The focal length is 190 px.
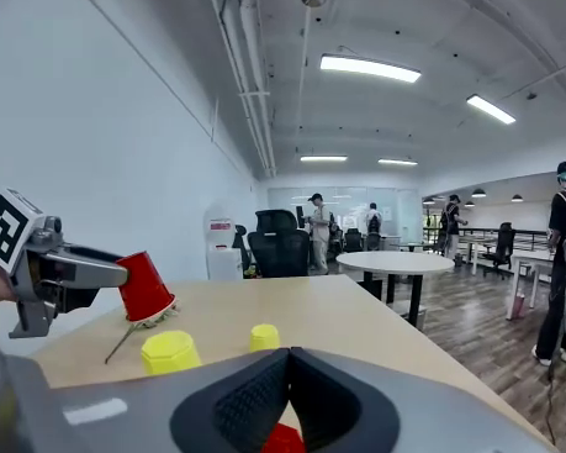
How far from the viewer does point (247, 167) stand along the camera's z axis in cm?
416.0

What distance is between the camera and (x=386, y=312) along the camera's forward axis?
468 millimetres

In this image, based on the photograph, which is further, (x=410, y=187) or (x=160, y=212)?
(x=410, y=187)

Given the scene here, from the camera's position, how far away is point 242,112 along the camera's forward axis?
3313 millimetres

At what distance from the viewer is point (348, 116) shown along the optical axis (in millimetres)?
4071

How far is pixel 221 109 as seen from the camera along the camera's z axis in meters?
2.410

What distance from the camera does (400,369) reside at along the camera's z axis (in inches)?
9.31

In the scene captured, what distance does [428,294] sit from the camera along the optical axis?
7.447 ft

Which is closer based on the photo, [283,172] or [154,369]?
[154,369]

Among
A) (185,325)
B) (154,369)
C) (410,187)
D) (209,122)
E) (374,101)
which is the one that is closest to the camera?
(154,369)

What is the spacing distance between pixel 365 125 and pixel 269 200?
128.03 inches

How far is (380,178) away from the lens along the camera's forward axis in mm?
4949

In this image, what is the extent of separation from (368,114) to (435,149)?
257.9cm

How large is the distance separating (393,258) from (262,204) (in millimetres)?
4164

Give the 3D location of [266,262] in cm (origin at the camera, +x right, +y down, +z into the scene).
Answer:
(-12.3, 27.0, 139.1)

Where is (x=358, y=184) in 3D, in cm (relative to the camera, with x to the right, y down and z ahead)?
(209.0, -121.6, 501.4)

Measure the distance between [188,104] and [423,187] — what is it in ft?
19.443

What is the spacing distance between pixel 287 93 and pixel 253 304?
3.909 meters

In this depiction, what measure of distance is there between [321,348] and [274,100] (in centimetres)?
424.1

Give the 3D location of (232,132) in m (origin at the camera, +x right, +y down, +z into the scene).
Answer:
(-0.846, -1.595, 3.003)

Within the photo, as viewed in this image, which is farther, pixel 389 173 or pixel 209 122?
pixel 389 173

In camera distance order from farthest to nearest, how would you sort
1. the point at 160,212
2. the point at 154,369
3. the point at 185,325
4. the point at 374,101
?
the point at 374,101
the point at 160,212
the point at 185,325
the point at 154,369

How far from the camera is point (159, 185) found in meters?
1.130
